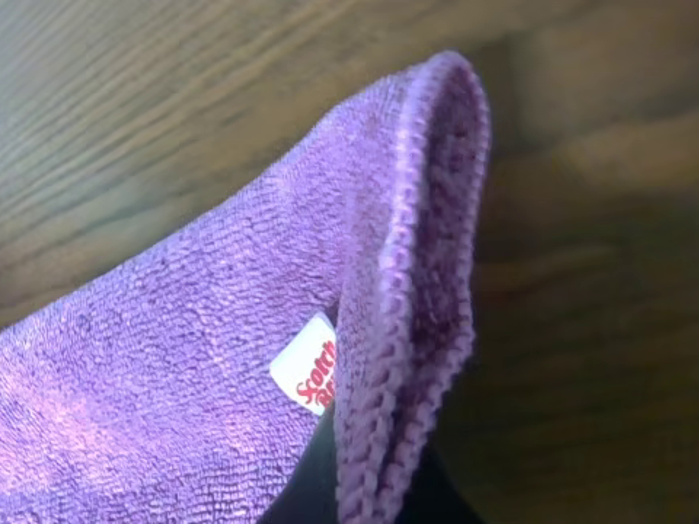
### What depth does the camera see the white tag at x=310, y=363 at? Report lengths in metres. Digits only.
0.112

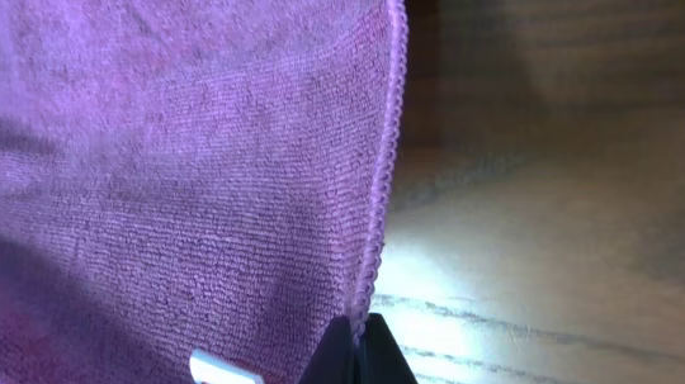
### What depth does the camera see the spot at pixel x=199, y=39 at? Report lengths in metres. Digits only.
0.169

